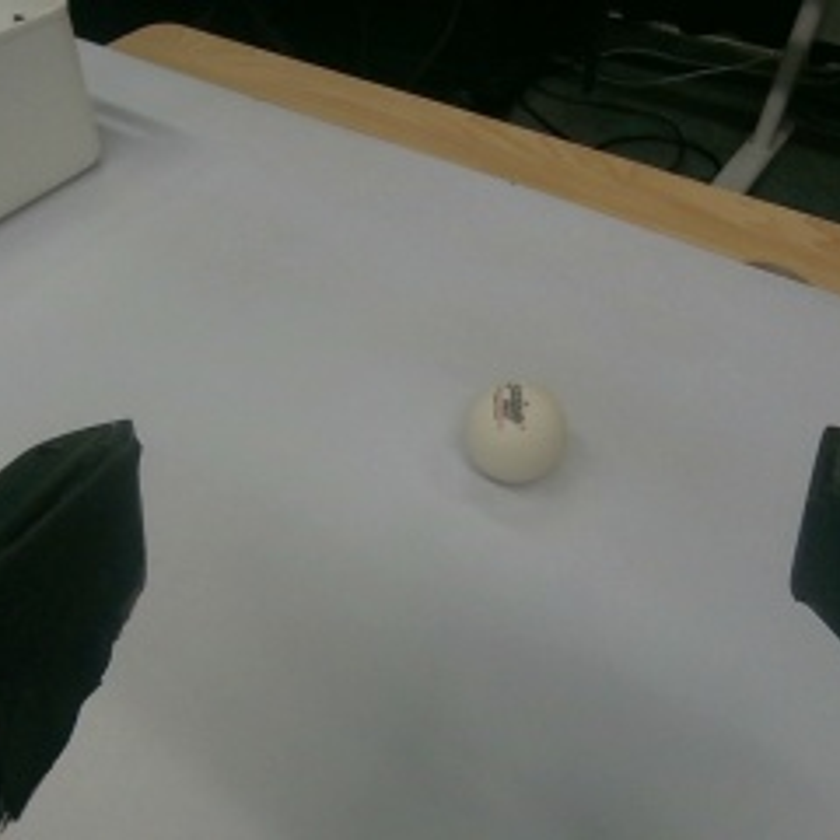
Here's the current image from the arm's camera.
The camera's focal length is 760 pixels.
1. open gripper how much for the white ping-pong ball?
About 3.6 centimetres.
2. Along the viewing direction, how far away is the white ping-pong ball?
Looks like 28.1 centimetres.
